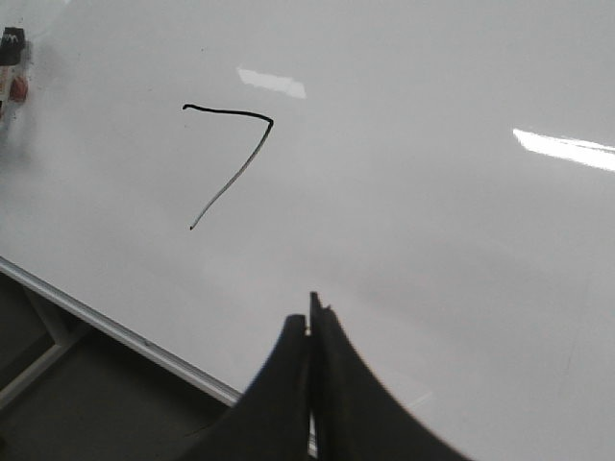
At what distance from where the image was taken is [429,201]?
35.2 centimetres

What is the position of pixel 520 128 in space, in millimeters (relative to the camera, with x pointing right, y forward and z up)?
(145, 321, 61)

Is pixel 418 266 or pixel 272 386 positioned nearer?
pixel 272 386

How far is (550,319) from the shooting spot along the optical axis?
323 millimetres

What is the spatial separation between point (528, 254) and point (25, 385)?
123.5 cm

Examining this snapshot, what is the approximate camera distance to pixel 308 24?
384 mm

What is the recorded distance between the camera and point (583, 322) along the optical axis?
315 millimetres

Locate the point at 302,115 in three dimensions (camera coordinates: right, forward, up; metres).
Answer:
(-0.002, 0.396, 0.087)

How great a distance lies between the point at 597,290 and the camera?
0.31 m

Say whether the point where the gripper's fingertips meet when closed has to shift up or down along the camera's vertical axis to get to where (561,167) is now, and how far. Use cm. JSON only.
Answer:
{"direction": "up", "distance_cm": 6.6}

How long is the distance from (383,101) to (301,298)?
0.18 m

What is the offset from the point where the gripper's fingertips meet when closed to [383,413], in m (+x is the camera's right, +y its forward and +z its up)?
(0.009, -0.045, 0.003)

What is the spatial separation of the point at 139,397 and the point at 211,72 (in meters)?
1.01

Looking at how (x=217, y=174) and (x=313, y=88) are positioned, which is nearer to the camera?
(x=313, y=88)

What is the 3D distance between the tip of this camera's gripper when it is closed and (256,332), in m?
0.34

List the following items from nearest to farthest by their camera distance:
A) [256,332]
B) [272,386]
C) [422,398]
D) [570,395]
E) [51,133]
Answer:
[272,386] → [570,395] → [422,398] → [256,332] → [51,133]

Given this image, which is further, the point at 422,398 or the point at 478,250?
the point at 422,398

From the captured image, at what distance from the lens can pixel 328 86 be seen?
382mm

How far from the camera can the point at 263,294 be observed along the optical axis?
1.425ft

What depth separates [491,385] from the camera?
0.34 m

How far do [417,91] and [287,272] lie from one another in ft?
0.61

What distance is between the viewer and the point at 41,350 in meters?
1.21

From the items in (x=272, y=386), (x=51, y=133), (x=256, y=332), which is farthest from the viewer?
(x=51, y=133)

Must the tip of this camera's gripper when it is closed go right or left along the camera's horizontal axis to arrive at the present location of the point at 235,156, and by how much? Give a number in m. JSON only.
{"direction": "left", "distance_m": 0.066}

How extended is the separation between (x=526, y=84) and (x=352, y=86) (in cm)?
12.4

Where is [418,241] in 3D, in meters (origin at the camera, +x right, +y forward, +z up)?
(0.086, 0.359, -0.017)

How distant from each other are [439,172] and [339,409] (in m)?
0.30
